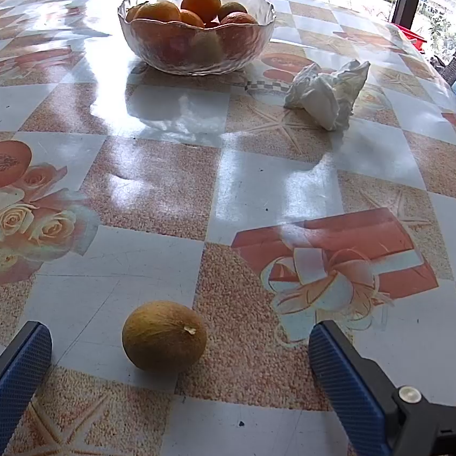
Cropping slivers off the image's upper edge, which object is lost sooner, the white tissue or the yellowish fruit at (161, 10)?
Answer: The yellowish fruit
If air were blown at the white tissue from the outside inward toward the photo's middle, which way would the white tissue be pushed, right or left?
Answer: Left
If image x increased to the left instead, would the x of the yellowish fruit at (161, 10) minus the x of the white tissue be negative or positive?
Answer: Positive
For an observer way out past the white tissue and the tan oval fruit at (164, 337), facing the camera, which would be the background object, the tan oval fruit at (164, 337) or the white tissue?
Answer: The tan oval fruit
